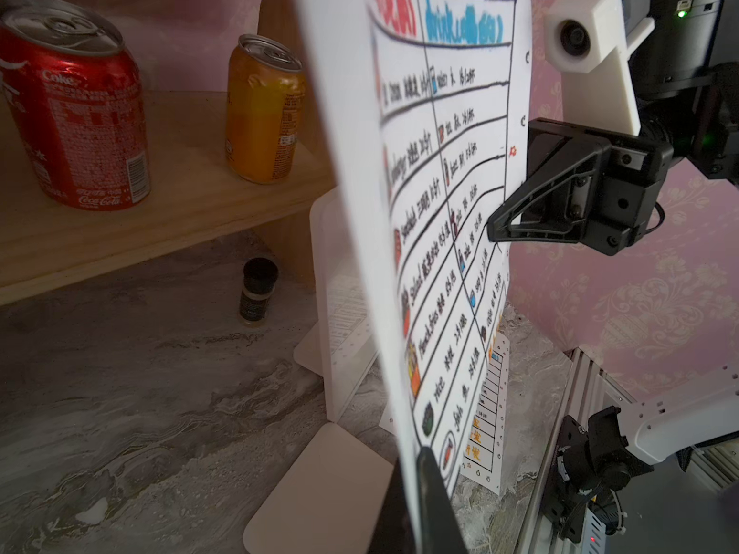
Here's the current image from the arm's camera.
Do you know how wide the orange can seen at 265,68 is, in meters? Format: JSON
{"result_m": 0.064}
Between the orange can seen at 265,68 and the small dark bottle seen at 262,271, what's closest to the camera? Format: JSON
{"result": "orange can"}
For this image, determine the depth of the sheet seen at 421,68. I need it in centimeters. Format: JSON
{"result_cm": 9.3}
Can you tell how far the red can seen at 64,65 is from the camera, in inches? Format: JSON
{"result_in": 7.0}
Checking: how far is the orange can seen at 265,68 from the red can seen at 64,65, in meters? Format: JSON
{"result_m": 0.127}
